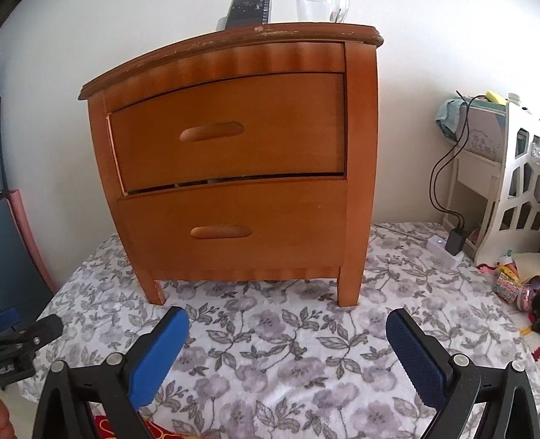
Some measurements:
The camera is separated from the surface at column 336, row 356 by 338 mm.
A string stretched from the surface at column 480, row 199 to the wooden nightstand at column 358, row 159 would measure 712 mm.
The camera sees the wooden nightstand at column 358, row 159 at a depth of 315 mm.
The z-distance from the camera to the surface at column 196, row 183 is 364 mm.
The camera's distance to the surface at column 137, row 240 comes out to 393 mm.
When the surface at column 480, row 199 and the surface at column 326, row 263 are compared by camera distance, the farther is the surface at column 480, row 199.
